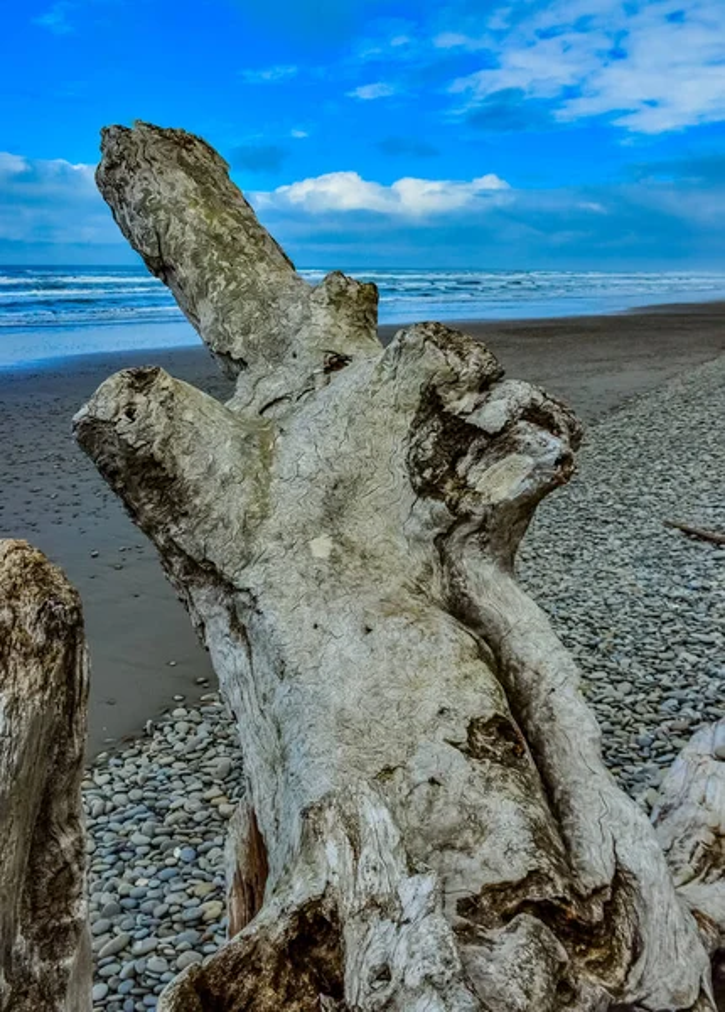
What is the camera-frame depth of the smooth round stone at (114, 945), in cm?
324.4
